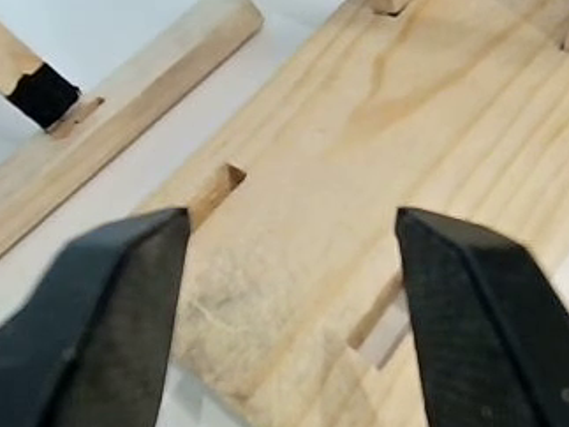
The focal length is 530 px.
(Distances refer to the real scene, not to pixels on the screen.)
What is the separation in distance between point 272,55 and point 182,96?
53mm

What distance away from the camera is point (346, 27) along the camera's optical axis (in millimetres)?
243

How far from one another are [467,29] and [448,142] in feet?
0.205

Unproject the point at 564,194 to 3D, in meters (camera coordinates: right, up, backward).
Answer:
(0.086, 0.006, -0.165)

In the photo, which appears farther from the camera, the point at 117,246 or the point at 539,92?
the point at 539,92

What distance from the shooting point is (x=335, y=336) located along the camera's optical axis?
0.514ft

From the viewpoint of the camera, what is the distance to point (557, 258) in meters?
0.167

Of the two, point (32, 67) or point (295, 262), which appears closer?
point (295, 262)

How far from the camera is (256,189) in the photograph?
0.650 ft

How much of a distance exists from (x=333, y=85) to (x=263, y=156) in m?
0.044

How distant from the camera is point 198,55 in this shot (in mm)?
281

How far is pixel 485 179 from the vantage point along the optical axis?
0.576 ft

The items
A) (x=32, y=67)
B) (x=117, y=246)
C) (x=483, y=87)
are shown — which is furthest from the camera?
(x=32, y=67)

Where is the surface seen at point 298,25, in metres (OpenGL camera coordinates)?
(0.008, 0.104, -0.294)

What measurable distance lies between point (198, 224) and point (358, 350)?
0.271 feet

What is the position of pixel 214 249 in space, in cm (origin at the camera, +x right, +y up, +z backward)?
(-2.5, -1.3, -18.7)

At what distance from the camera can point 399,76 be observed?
214mm

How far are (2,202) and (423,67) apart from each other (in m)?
0.198

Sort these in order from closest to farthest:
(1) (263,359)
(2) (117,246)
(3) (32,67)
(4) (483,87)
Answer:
(2) (117,246), (1) (263,359), (4) (483,87), (3) (32,67)

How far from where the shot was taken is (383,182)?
0.185 meters

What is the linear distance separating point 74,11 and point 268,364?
0.317 m

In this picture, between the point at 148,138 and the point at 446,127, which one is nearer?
the point at 446,127

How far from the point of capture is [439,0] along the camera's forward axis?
236 millimetres
